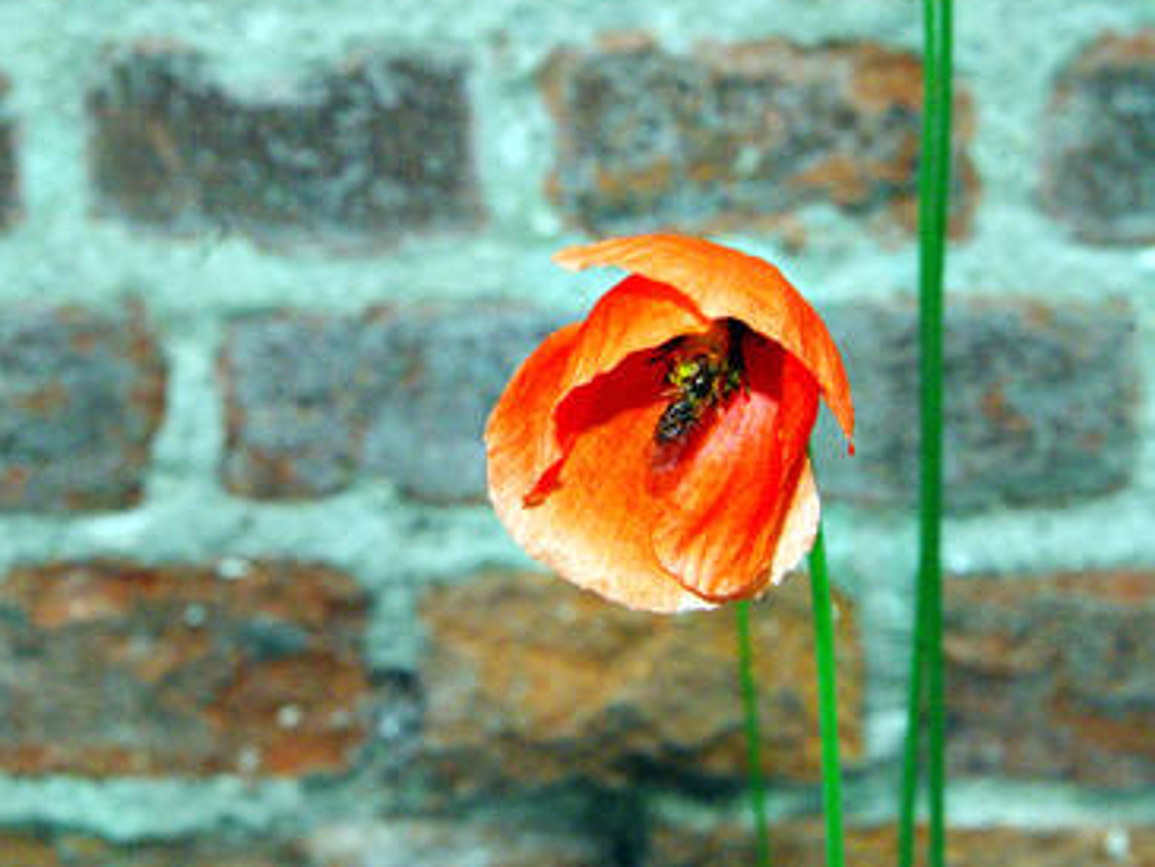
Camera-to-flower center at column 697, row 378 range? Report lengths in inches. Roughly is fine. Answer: That's 16 inches.
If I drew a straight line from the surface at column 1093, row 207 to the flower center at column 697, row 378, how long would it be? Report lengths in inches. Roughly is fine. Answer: I get 10 inches.
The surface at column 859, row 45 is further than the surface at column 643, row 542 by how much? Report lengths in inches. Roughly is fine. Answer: I'd say 8 inches.
